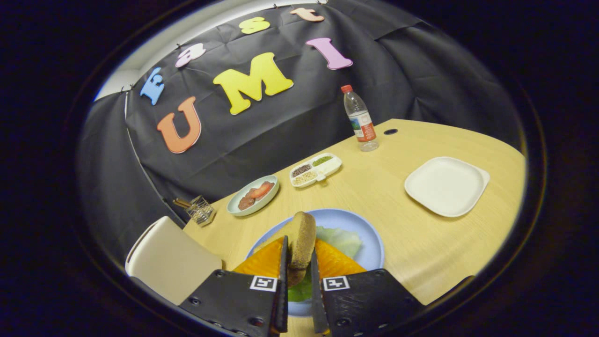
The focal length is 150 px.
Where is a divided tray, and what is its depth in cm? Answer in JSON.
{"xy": [316, 169], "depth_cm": 45.2}
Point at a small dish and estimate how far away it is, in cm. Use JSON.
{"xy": [255, 194], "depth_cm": 45.8}
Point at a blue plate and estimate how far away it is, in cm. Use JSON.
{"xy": [369, 243], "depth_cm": 15.3}
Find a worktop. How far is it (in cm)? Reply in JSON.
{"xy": [388, 187], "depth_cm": 25.5}
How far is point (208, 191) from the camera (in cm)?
72.1
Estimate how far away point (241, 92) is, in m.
0.619
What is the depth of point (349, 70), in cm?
63.0
